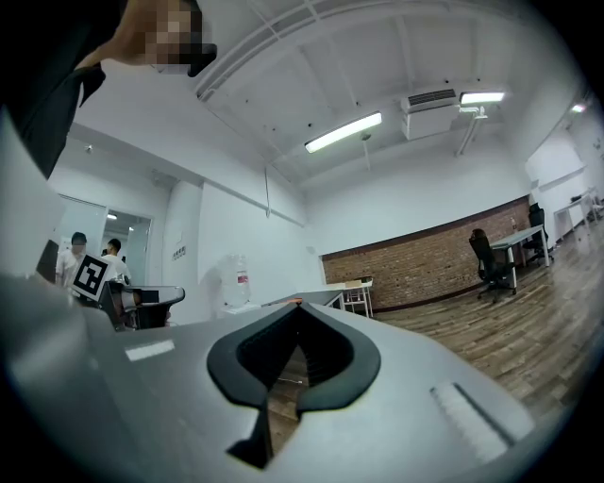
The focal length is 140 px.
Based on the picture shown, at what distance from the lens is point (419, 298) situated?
199.7cm

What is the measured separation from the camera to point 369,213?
255.2 centimetres

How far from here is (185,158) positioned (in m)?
1.049

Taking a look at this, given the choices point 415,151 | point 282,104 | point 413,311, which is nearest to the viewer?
point 282,104

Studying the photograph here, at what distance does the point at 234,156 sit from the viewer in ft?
5.428

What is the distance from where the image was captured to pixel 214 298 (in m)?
1.087

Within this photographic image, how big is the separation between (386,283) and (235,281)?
2.515 meters

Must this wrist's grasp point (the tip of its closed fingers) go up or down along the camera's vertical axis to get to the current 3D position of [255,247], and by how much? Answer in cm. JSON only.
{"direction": "down", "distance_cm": 7.9}

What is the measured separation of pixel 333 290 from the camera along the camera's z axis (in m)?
2.009

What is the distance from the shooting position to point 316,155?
2471 millimetres

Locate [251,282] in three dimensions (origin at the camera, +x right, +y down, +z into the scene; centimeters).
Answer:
(-55.9, 51.4, 151.9)

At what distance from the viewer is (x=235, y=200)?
5.224 ft

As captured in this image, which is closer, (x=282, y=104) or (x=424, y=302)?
(x=282, y=104)

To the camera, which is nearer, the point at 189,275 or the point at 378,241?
the point at 189,275

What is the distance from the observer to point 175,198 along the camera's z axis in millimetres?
1919

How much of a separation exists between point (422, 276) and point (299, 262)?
224.3cm

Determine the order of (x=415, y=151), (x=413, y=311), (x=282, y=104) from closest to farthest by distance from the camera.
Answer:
(x=282, y=104)
(x=413, y=311)
(x=415, y=151)

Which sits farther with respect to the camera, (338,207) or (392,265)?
(338,207)

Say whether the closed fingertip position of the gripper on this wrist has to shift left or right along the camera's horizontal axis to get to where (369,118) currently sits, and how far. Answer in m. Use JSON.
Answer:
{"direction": "right", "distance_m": 0.863}

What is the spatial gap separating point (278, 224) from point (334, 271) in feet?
4.939

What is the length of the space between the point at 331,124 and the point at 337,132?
56.4cm

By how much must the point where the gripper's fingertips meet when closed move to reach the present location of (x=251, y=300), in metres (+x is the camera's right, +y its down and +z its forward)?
(-0.540, 0.647, 1.343)

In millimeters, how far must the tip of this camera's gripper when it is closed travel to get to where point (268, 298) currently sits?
1768

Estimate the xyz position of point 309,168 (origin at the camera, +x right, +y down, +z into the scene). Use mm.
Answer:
(162, -1424, 2796)

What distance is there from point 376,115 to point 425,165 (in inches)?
65.64

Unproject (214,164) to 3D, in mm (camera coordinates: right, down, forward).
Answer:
(-966, -808, 1354)

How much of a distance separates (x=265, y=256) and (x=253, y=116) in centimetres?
205.7
